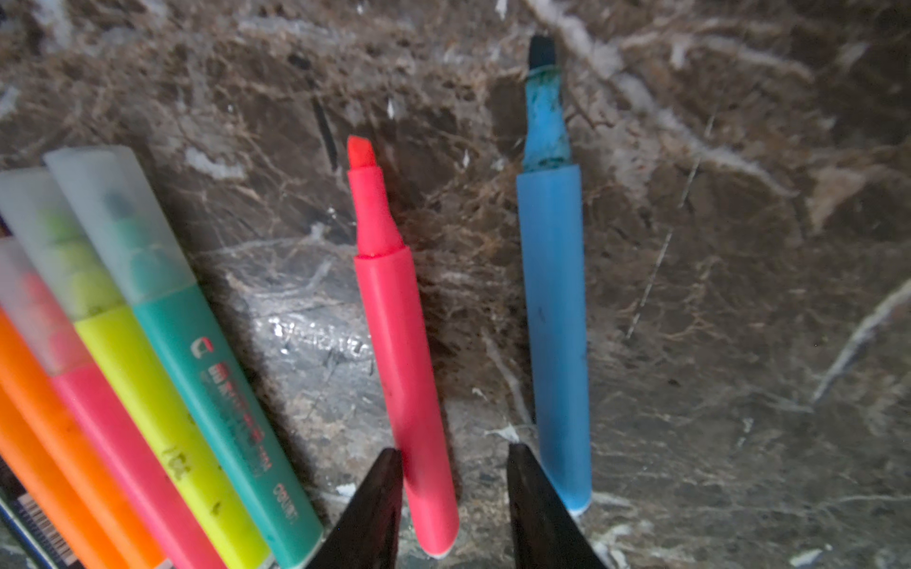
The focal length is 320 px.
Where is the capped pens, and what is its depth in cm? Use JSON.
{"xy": [123, 363], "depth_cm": 8.7}
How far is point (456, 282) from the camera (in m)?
0.09
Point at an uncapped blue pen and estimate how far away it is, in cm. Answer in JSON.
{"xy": [555, 320], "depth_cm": 8.2}
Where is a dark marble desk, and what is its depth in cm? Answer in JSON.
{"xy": [740, 344], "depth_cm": 9.6}
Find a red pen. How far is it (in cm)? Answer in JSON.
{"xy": [404, 344], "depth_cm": 8.3}
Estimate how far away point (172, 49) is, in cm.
7.8
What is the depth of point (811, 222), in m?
0.09
